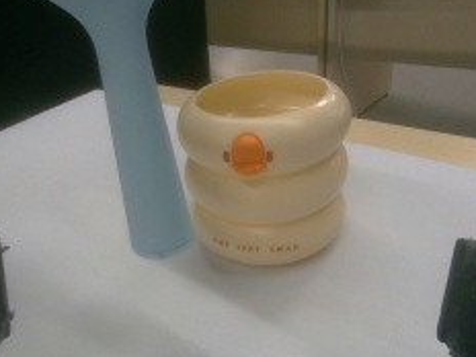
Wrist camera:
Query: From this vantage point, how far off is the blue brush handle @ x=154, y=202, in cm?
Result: 19.9 cm
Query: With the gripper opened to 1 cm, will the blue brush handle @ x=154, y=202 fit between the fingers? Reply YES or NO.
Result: NO
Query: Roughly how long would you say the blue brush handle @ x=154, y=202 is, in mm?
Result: 103 mm
